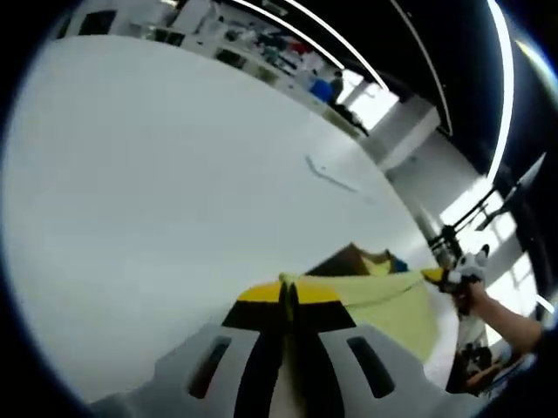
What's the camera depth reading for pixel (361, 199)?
Somewhere near 15.5 inches.
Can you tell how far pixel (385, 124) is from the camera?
That's 147.0 inches.
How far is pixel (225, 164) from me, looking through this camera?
Pixel (225, 164) sits about 7.5 inches away.
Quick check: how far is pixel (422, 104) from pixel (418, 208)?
Best guess: 121.2 inches.
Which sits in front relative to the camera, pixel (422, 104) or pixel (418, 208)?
pixel (418, 208)
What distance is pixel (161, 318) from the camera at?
2.8 inches, roughly.
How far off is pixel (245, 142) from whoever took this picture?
Approximately 9.7 inches.
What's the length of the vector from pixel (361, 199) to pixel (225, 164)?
It comes to 12.3 inches.
